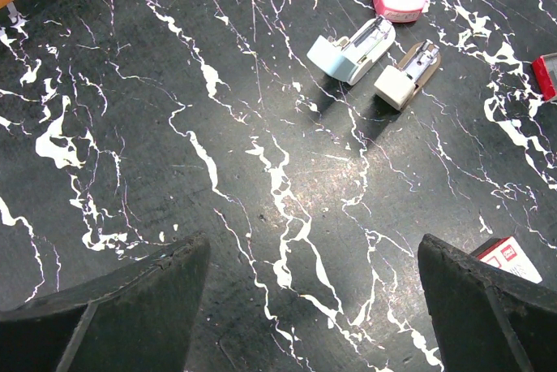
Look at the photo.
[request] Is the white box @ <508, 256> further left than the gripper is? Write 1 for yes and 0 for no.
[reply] 0
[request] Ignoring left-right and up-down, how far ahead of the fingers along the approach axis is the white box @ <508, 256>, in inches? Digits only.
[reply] 1.9
